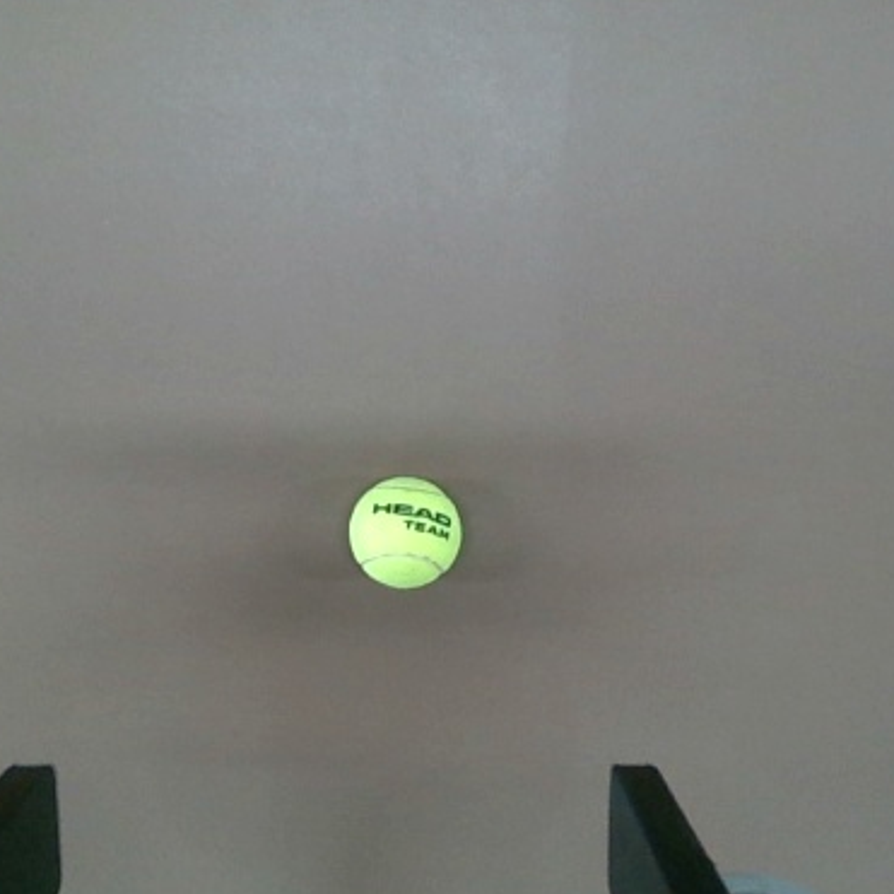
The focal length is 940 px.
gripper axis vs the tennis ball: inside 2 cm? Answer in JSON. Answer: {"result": false}
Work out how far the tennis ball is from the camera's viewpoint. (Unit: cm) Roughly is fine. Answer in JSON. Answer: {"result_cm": 53}
